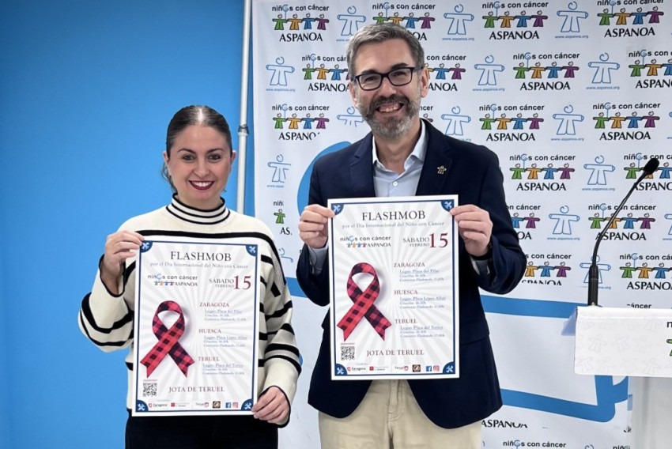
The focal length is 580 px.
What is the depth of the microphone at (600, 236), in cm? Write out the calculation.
Edge pixels: (651, 158), (587, 305)
Real size across the view ≈ 40.6 cm
Size in pixels = sqrt((651 - 587)^2 + (305 - 158)^2) = 160 px
Depth = focal length * real size / size in pixels = 580 * 40.6 / 160 = 147.2 cm
